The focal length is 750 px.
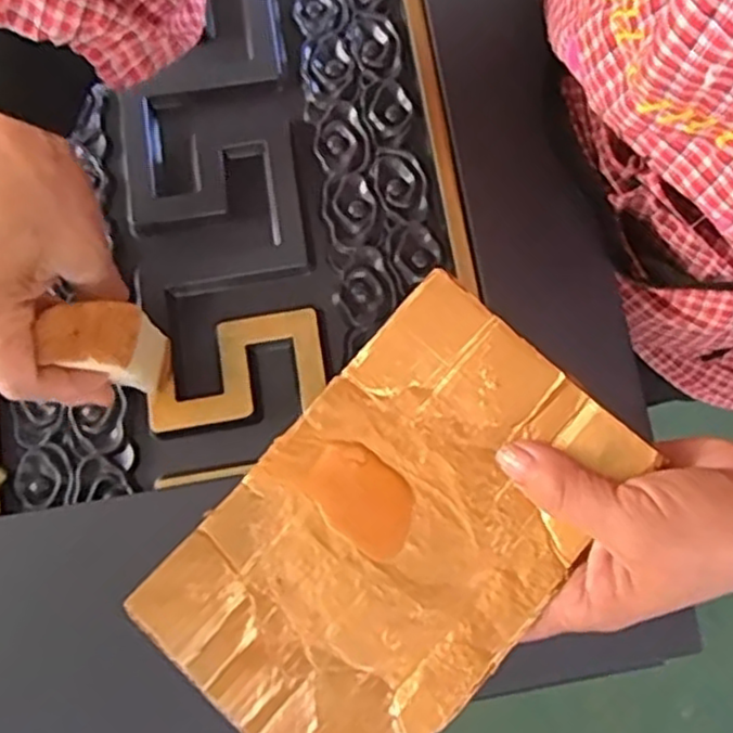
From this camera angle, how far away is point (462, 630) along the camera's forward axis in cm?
27.1

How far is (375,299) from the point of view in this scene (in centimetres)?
40.5

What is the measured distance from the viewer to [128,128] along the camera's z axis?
43.5 centimetres

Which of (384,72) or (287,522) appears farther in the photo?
(384,72)

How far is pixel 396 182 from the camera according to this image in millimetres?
418

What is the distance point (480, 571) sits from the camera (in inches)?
10.89

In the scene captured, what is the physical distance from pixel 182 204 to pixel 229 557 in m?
0.216

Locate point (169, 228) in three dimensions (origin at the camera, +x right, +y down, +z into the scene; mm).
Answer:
(-108, -76, 421)

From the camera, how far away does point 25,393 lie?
33.1 cm

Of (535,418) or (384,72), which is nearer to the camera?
(535,418)

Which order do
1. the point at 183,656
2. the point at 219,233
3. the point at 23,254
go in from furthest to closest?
the point at 219,233 > the point at 23,254 > the point at 183,656

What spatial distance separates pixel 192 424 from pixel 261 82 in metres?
0.201

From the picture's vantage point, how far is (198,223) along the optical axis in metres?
0.421

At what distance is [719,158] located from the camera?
245 millimetres

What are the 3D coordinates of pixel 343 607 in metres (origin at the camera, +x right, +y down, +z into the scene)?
(-0.008, 0.088, 0.277)

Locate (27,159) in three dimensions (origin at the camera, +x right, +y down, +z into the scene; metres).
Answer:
(-0.134, -0.082, 0.308)

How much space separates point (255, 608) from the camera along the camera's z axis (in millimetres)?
279

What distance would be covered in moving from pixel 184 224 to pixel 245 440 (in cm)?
12.5

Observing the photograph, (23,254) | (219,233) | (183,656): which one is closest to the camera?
(183,656)

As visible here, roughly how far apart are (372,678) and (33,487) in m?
0.220

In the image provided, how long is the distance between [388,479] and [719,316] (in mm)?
205

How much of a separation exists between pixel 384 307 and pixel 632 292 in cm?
13.4
